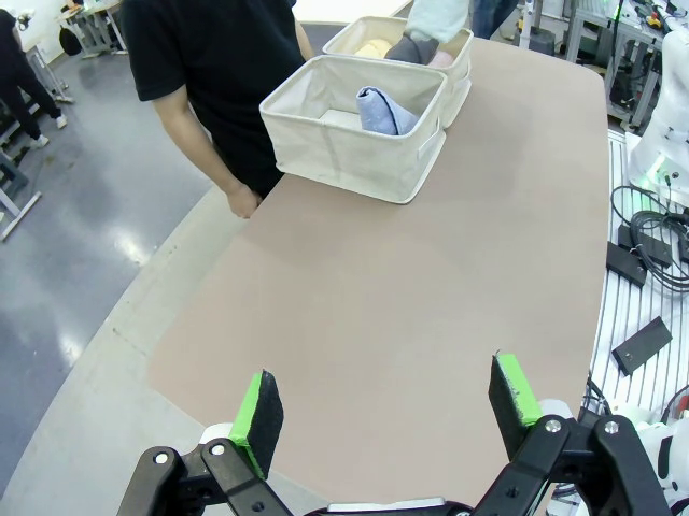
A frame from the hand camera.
**What is the distance between the camera and the point at x=425, y=389?
A: 103 centimetres
B: 48 centimetres**
B

**How far into the scene is the point at x=557, y=125, counting from the camera?
A: 73 centimetres
B: 20 centimetres
C: 38 centimetres**
A

**In this picture, how far from the camera is the counter near x=432, y=278?
A: 57 centimetres
B: 103 centimetres**
A

**Who's farther from the camera here, the point at x=641, y=407 or the point at x=341, y=14?
A: the point at x=641, y=407
B: the point at x=341, y=14**
B

**What's the camera's distance to the point at x=327, y=290?
A: 57 centimetres
B: 35 centimetres**
A

**From where the camera stands, is the point at x=640, y=407 or the point at x=8, y=268 closer?
A: the point at x=640, y=407
B: the point at x=8, y=268**
A

